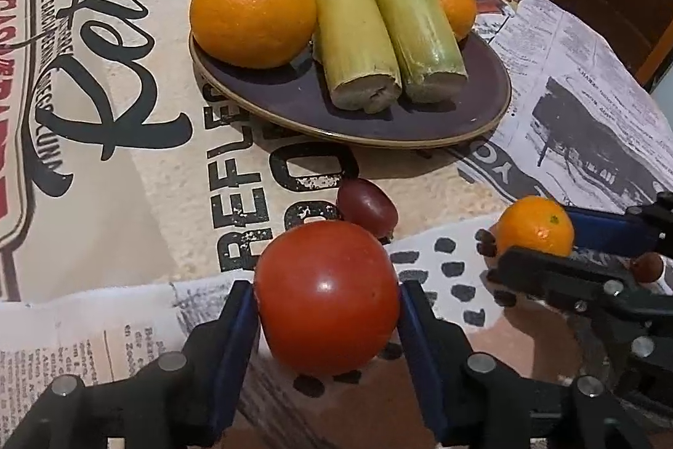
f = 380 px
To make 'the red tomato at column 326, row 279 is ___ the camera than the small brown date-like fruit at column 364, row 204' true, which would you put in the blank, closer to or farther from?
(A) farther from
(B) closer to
B
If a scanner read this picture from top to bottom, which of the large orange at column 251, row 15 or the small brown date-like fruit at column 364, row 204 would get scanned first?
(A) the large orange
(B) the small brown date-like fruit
A
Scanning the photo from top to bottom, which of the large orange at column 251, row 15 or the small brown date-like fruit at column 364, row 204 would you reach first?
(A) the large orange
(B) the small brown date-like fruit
A
